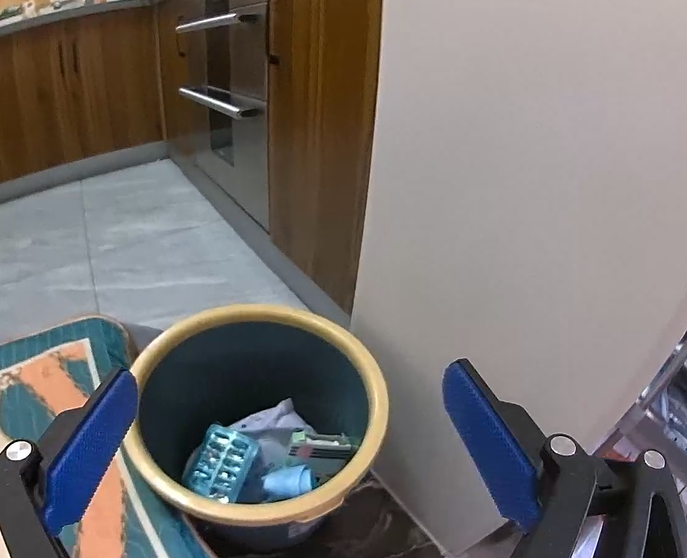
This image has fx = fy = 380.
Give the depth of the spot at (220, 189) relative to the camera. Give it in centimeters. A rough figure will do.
109

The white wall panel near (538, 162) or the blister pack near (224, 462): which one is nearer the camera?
white wall panel

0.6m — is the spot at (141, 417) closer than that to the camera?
Yes.

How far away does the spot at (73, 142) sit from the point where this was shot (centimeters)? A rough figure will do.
127

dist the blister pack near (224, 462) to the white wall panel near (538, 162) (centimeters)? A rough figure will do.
43

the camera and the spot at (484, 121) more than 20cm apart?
Yes.

